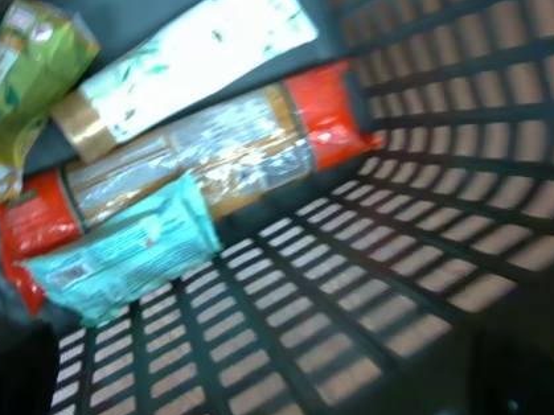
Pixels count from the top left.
<question>Does the basket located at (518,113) appear on the left or right relative to the tool tip?</question>
<answer>right</answer>
<question>Hey, is the white box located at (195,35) within 10 centimetres of your fingertips right now?</question>
<answer>no</answer>
<question>Please report the distance between the fingertips and the teal packet. Measure in centimetres. Roughly is fine. Don't use digits.</question>
<answer>twenty-three centimetres</answer>
<question>What's the depth to the basket? Measure in centimetres. Roughly is fine. Don't use digits.</question>
<answer>twenty-four centimetres</answer>
<question>Could you estimate how far the green pouch is from the camera? Measure in centimetres. Roughly is fine. Don't use digits.</question>
<answer>twenty-seven centimetres</answer>
<question>tcp to the pasta pack along the approach axis, how far
Measure in centimetres. Roughly is fine. Don't use digits.</question>
<answer>twenty-three centimetres</answer>
<question>Compute the x-y correction (tool frame, no approach) needed to point the gripper at the green pouch. Measure in centimetres. Roughly is fine. Don't use digits.</question>
<answer>fifteen centimetres to the left and one centimetre up</answer>
